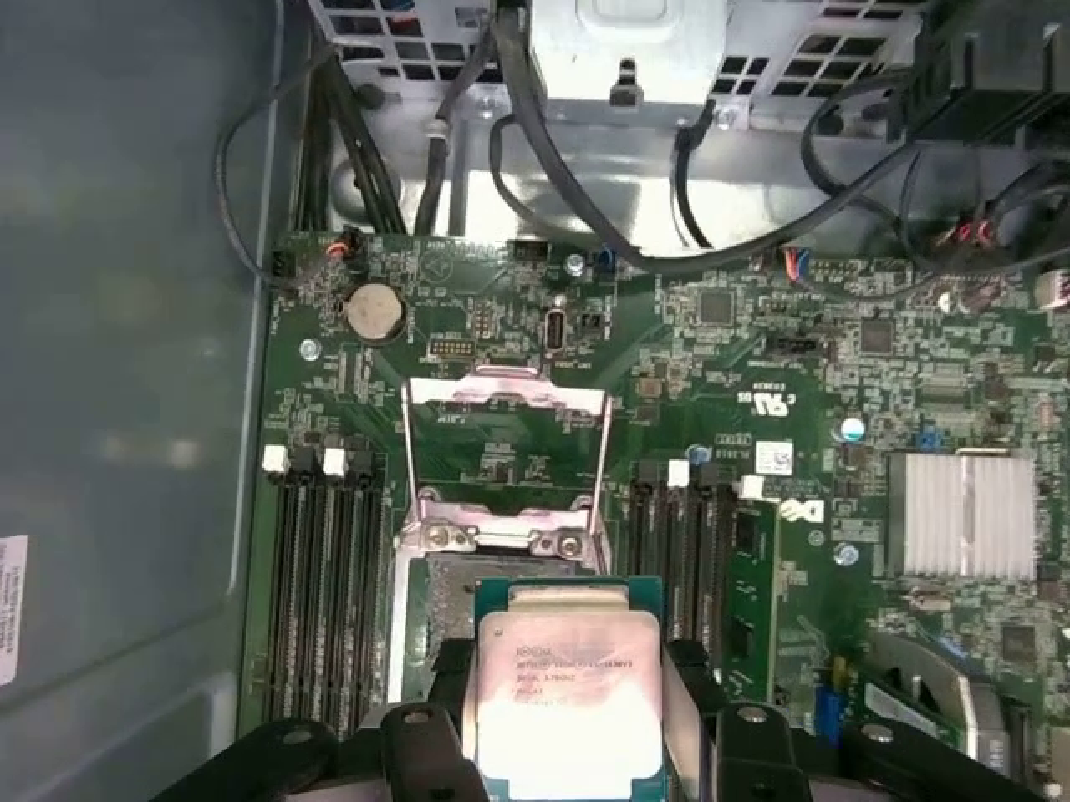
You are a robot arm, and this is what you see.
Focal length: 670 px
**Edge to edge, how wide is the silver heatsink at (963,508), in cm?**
~4.6 cm

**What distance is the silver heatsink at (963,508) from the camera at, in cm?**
~22.2 cm

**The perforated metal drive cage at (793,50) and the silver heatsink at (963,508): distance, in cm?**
~16.5 cm

